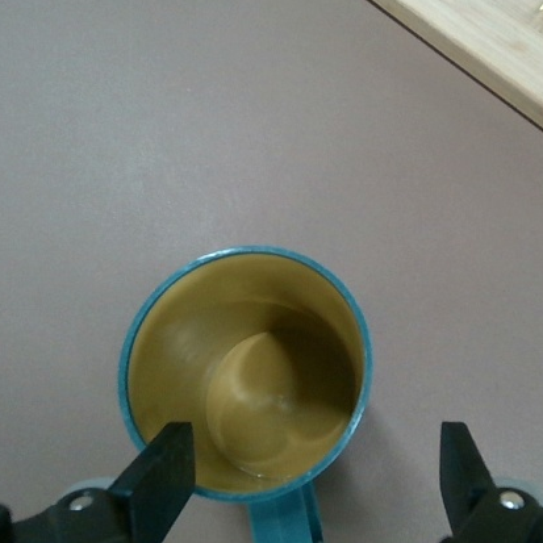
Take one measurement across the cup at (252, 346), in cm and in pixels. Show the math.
True size ≈ 7.9 cm
Edge pixels: (208, 497), (282, 248)
Apparent size = √((282 - 208)² + (497 - 248)²) = 260 px
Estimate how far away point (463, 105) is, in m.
0.330
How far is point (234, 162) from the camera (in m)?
0.309
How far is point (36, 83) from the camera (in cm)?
33.0
